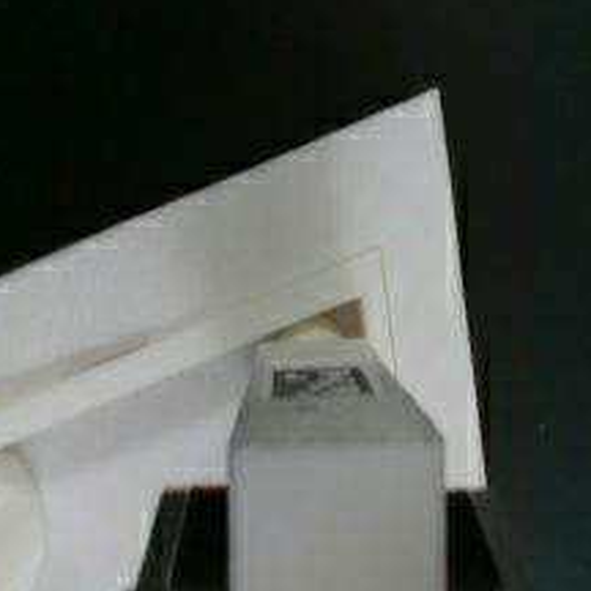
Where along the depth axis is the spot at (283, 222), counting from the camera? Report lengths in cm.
The spot at (283, 222) sits about 12 cm away.
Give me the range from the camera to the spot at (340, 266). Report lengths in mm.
I'd say 122 mm.
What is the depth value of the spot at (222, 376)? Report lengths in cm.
15 cm from the camera.
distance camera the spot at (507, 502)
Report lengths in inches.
Its depth is about 6 in.
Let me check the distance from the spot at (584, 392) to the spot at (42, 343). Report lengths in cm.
I get 18 cm.
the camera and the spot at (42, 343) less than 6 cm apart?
No
